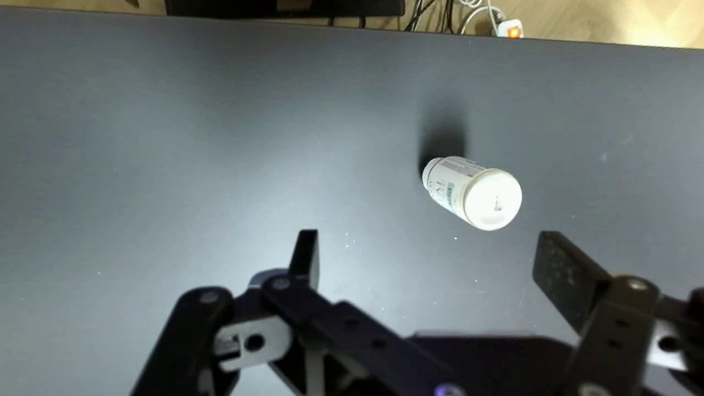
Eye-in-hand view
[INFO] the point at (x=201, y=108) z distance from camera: 0.363 m
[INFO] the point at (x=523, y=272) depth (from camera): 0.475 m
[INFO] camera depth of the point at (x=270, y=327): 0.112 m
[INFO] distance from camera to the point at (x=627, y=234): 0.490 m
